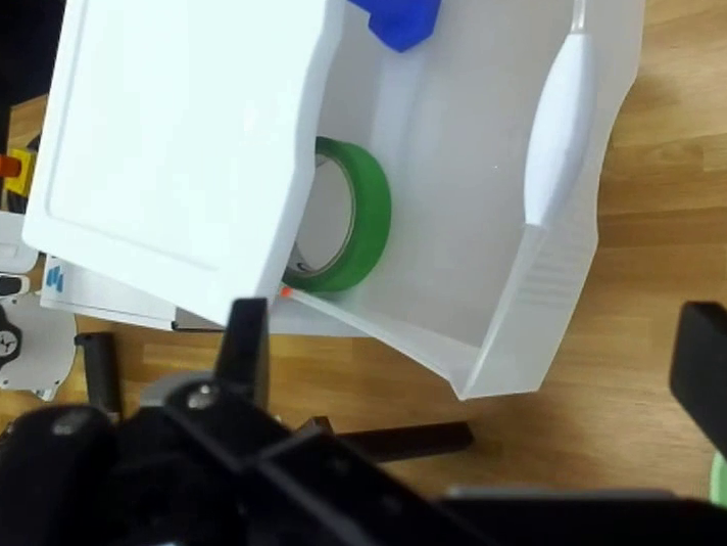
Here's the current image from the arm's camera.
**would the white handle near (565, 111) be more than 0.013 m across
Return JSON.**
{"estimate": true}

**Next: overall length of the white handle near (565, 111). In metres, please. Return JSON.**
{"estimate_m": 0.087}

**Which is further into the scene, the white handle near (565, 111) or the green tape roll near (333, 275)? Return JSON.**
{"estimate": "green tape roll"}

